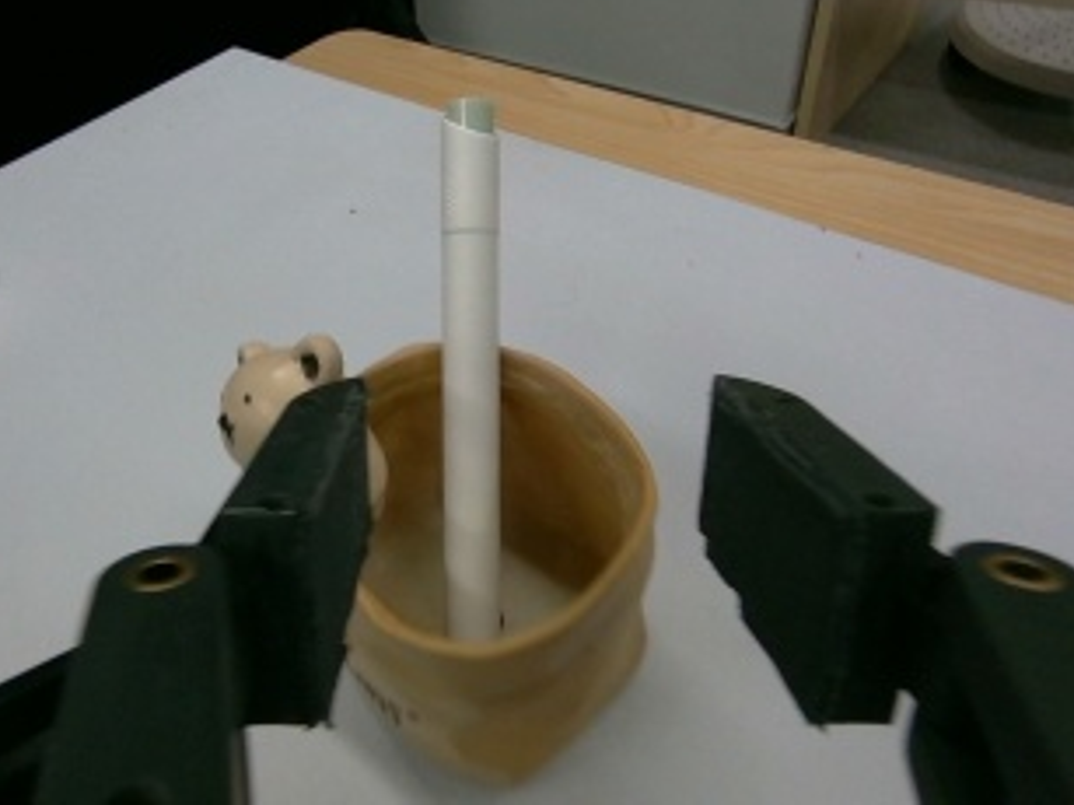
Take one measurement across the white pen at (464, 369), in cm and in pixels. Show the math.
Actual size: about 1.2 cm
Edges: (442, 369), (498, 369)
Size in pixels = 498 - 442 = 56 px
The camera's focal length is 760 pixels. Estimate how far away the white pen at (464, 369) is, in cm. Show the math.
Distance = focal length * actual size / size in pixels = 760 * 1.2 / 56 = 16.3 cm
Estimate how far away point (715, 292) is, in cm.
29.2
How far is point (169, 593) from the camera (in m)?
0.07
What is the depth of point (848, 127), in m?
1.49
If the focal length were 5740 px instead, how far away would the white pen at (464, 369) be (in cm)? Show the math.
Distance = focal length * actual size / size in pixels = 5740 * 1.2 / 56 = 123.0 cm
